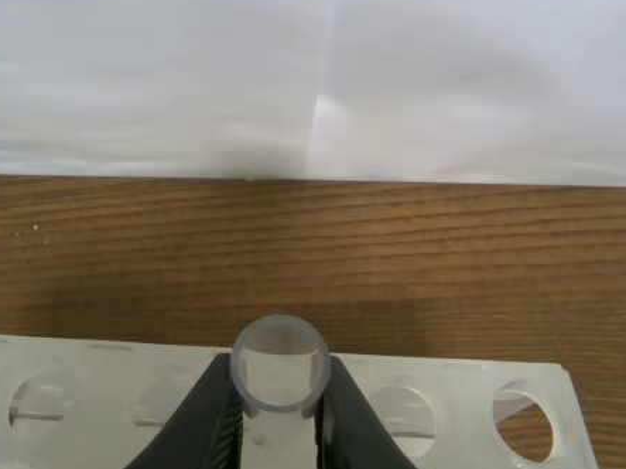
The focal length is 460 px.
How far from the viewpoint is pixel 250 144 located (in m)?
0.26

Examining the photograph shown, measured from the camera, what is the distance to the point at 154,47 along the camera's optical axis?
202 millimetres

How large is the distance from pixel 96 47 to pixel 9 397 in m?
0.16

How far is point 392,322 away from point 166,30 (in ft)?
0.56

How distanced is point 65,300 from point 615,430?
26.3 centimetres

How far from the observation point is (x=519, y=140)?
10.46 inches

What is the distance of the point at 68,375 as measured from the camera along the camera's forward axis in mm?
114

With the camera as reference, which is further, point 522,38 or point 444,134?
point 444,134

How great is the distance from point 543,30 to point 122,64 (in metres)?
0.19

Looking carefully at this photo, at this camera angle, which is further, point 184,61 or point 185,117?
point 185,117

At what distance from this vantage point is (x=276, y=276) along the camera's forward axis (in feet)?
0.79

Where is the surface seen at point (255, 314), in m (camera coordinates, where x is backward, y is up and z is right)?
(-0.226, -0.039, -0.029)

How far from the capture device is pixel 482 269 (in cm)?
25.6

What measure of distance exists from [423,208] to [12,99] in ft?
0.75

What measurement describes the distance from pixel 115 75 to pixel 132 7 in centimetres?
3.7

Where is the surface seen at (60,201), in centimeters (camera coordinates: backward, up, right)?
(-25.2, 1.9, -14.4)

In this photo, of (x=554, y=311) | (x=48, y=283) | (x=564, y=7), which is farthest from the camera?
(x=554, y=311)

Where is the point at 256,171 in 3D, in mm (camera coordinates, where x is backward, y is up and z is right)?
(-272, 37, -34)

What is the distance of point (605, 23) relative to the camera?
0.686 ft

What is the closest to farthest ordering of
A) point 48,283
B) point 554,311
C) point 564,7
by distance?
1. point 564,7
2. point 48,283
3. point 554,311

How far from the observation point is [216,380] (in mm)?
83

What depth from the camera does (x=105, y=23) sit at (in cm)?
19.1

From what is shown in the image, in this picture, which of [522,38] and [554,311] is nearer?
[522,38]
